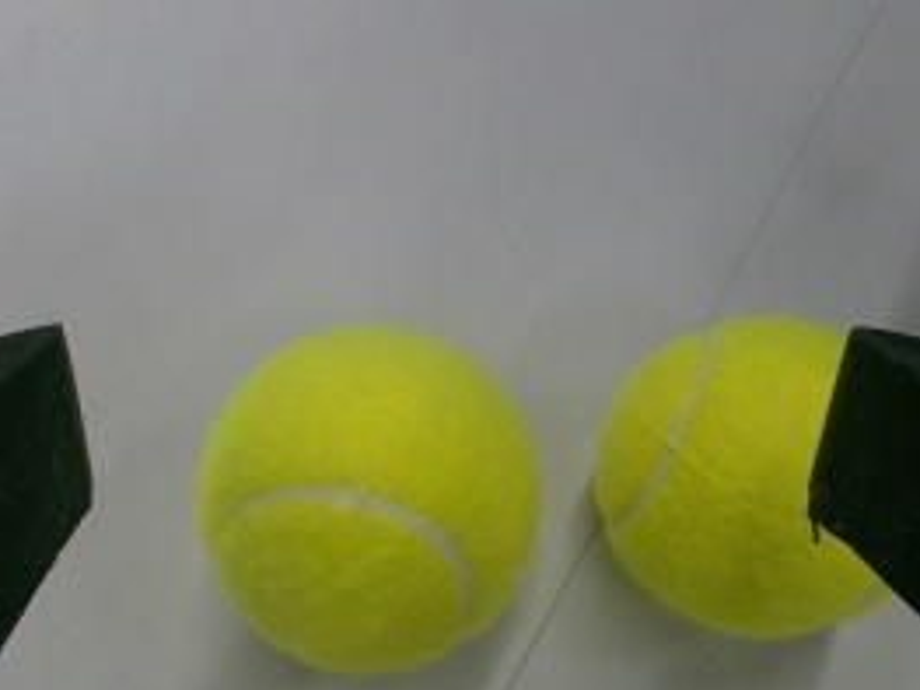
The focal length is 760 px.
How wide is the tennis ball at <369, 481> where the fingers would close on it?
roughly 6.1 cm

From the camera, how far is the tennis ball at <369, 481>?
About 12.0 cm.

